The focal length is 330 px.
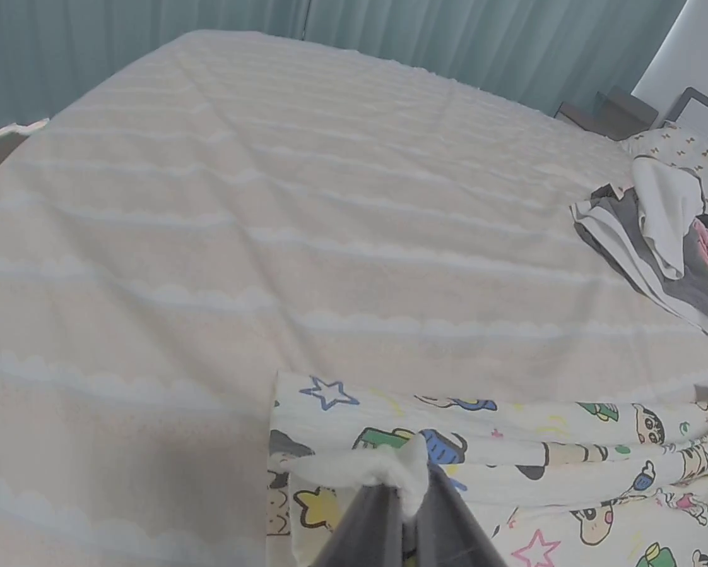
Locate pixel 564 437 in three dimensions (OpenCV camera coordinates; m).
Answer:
(0.133, 0.101, 0.171)

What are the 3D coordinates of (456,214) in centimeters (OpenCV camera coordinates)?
(11.5, -8.0, 35.7)

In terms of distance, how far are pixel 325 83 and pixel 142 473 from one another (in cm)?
67.4

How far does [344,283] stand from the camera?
252 mm

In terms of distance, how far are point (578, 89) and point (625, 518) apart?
1906 millimetres

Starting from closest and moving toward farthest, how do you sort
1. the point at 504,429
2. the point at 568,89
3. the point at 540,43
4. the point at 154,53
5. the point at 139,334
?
the point at 504,429, the point at 139,334, the point at 154,53, the point at 540,43, the point at 568,89

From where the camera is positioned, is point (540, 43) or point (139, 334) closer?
point (139, 334)

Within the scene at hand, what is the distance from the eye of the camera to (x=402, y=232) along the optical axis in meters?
0.310

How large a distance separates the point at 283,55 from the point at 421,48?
67.3 cm

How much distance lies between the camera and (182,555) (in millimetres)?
117

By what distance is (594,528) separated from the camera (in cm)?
13.7

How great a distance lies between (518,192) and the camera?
1.455 feet

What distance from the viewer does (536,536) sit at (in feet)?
0.447

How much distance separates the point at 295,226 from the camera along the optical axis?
0.284m

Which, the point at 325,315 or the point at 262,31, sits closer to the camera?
the point at 325,315

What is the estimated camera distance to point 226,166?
1.070 feet

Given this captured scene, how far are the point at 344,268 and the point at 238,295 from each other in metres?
0.085

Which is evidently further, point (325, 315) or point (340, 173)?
point (340, 173)

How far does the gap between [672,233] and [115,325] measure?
64.5 cm

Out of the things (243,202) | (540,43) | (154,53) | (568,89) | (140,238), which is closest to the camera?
(140,238)

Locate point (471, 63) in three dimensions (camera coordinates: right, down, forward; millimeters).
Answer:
(451, -915, 1141)

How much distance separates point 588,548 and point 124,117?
0.638m

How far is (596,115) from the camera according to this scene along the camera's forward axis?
138.7cm
